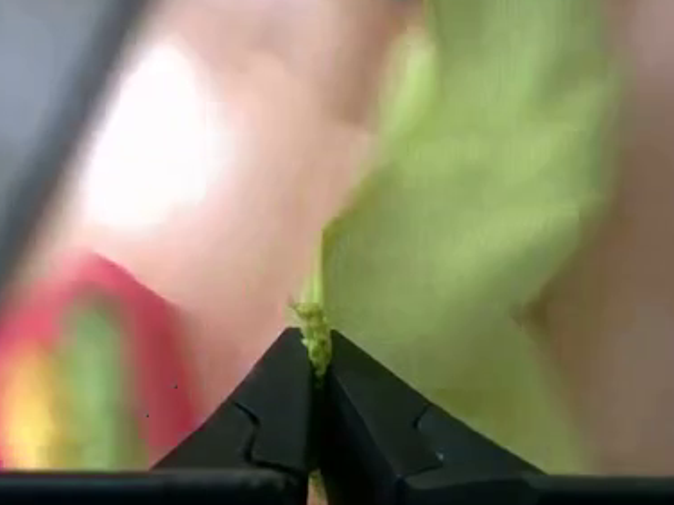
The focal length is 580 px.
The estimated depth of the surface at <221, 196> from the camera is 0.410 meters.
The estimated depth of the surface at <27, 369> from the camera is 0.369 meters.
The estimated depth of the surface at <42, 452> from the camera is 0.337 meters.
The estimated depth of the surface at <551, 285> from the camera is 0.302 meters.
